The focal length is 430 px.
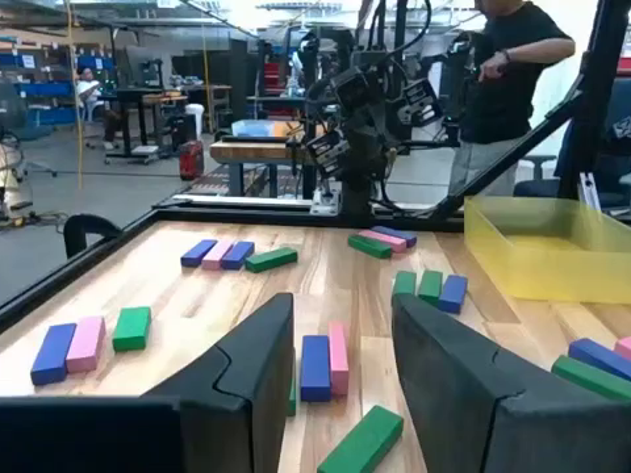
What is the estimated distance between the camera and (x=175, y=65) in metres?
5.006

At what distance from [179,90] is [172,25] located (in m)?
0.703

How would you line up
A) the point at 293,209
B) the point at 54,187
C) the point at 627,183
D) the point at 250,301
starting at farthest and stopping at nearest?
the point at 54,187 > the point at 627,183 > the point at 293,209 > the point at 250,301

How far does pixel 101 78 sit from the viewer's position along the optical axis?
16.377 ft

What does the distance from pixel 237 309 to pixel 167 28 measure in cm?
528.2

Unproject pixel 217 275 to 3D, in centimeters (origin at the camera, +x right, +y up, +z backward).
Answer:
(-13.1, -5.2, -56.6)

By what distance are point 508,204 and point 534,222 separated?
0.183ft

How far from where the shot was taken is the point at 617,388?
0.348 m

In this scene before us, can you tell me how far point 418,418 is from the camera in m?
0.088

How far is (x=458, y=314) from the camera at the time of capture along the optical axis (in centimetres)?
48.3

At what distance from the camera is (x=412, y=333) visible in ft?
0.296

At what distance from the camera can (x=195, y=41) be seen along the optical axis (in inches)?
193.33

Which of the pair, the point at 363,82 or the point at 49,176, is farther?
the point at 49,176

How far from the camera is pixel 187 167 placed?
488.8 centimetres

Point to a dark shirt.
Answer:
[517,72]

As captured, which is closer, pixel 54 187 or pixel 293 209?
pixel 293 209

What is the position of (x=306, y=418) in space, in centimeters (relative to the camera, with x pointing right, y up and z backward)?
(-0.7, -14.1, -32.7)

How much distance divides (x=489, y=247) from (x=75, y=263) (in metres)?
0.559
